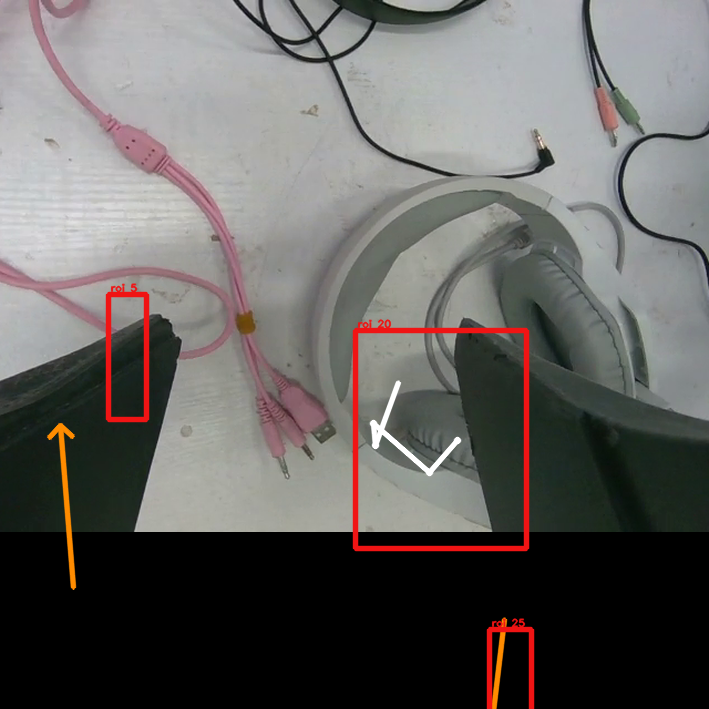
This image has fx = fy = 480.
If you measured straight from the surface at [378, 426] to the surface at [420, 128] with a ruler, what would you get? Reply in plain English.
It comes to 19.4 centimetres.
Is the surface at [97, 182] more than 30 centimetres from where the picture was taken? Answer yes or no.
No.
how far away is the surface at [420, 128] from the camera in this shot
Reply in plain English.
Depth: 31.5 centimetres.
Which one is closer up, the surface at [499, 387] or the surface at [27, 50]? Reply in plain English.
Looks like the surface at [499, 387].
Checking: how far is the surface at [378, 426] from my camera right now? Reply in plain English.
I'd estimate 30.6 centimetres.
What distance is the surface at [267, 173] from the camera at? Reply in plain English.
The camera is 27.6 centimetres from the surface at [267, 173].
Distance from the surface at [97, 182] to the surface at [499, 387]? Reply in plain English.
roughly 22.3 centimetres
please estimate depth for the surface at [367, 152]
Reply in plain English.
Looks like 30.0 centimetres.
